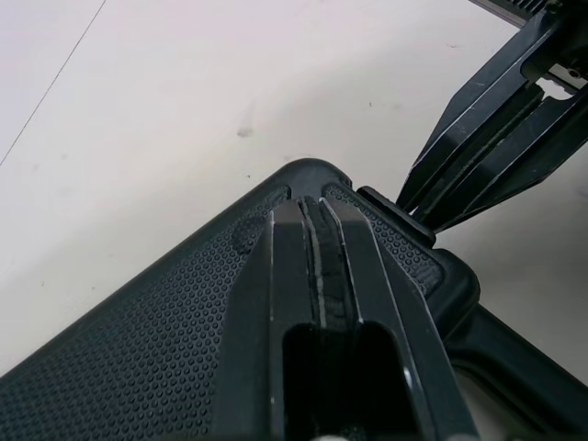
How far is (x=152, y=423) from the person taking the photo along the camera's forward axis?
0.089m

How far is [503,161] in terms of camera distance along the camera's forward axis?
10.2 centimetres

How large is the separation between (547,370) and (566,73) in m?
0.088

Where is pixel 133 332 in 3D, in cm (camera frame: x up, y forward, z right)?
(-3.3, 10.4, -4.7)

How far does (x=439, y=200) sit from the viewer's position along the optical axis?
0.371ft

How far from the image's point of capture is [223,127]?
209 millimetres

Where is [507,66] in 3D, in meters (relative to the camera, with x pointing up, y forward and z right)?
(0.045, 0.106, 0.063)

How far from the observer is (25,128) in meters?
0.245

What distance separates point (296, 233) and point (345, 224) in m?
0.011

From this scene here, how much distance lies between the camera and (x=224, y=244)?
11.3 centimetres

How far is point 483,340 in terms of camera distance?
0.106 metres

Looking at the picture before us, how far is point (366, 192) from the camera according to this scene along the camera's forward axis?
0.379 ft

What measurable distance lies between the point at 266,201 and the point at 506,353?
86 millimetres

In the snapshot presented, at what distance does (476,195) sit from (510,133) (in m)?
0.020

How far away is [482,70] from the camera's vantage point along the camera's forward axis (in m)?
0.110

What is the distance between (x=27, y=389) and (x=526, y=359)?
0.145 metres

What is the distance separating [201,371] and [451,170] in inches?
3.64

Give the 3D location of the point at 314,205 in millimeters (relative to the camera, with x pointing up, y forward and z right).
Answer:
(4, 92, 5)
